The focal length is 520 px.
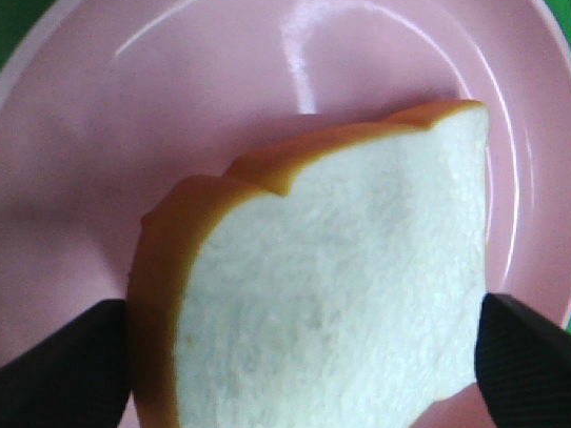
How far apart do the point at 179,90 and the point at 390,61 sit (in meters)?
0.070

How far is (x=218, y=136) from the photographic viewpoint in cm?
15.5

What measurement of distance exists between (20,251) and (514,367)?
11.7cm

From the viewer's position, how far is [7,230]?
0.129 m

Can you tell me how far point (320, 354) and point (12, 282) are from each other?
7.8cm

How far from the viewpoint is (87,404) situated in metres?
0.099

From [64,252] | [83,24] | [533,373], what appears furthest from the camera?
[64,252]

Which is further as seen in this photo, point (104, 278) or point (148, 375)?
point (104, 278)

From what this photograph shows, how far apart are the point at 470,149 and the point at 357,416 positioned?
8.5cm

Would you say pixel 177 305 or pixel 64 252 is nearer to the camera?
pixel 177 305

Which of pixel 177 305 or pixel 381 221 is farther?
pixel 381 221

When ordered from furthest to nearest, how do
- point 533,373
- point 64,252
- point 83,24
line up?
point 64,252, point 83,24, point 533,373

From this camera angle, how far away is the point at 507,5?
164 millimetres

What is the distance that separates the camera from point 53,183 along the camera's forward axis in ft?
0.445

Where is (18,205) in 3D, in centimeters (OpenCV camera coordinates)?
(-6.5, -0.2, 13.0)

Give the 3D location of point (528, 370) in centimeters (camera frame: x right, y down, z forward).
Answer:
(4.5, 2.9, 9.7)

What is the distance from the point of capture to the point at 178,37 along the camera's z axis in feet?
0.459

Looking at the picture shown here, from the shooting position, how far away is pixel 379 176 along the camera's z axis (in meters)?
0.132

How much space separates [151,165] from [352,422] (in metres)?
0.089

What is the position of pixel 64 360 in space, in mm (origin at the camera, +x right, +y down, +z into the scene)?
(-37, 25, 91)

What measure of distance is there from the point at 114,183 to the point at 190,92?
0.109 ft

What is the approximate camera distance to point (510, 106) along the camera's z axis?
0.615 feet

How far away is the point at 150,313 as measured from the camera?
0.344 feet
